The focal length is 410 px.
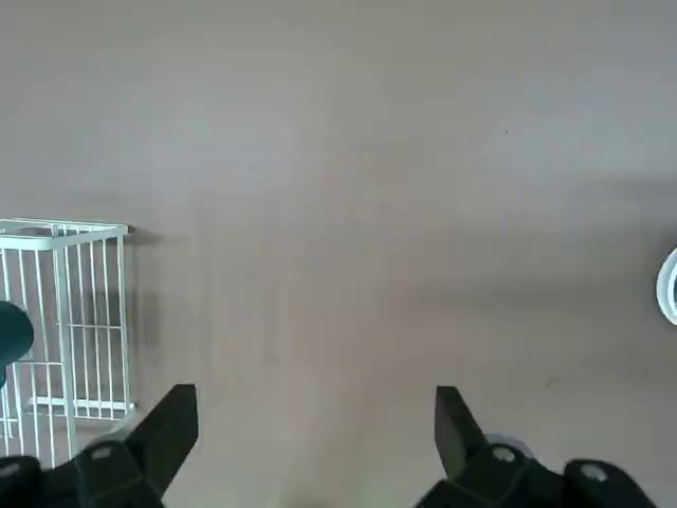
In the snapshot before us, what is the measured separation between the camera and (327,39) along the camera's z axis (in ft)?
1.881

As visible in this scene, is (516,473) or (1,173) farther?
(1,173)

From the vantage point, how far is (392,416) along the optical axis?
0.666 m

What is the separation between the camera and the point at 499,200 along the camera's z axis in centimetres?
60.3

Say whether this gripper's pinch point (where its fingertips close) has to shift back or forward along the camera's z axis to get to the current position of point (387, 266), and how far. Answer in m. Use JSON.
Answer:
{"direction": "forward", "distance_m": 0.469}

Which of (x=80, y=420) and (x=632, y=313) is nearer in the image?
(x=632, y=313)

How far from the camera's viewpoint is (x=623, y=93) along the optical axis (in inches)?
22.51

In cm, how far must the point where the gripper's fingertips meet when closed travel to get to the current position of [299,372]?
52.2

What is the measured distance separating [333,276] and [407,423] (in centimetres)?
27.2

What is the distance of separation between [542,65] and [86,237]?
65.7 centimetres

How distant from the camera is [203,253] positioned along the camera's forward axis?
631mm

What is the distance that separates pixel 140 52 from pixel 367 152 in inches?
14.05

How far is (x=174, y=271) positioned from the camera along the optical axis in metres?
0.638

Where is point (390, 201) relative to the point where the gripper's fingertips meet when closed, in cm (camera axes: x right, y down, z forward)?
(8.3, -13.7, 45.2)

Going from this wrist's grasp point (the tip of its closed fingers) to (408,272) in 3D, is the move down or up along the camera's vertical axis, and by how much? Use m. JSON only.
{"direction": "up", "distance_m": 0.031}

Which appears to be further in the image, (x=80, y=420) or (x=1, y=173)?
(x=80, y=420)

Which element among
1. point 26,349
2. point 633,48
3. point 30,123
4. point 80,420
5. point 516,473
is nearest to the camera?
point 516,473

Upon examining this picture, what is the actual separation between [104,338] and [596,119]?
817 mm

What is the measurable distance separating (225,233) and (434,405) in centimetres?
42.8

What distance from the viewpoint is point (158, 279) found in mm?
641

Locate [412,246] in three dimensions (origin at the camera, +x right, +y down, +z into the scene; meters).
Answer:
(0.108, -0.021, 0.618)

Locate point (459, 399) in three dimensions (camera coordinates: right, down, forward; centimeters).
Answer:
(3.7, 4.3, 12.5)

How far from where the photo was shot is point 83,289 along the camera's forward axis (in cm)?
64.2

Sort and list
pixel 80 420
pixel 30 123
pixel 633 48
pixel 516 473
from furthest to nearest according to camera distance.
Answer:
pixel 80 420 > pixel 30 123 > pixel 633 48 > pixel 516 473

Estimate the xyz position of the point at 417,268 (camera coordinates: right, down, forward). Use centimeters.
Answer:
(11.7, 1.3, 62.4)

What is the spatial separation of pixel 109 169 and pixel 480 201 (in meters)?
0.557

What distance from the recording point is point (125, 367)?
661mm
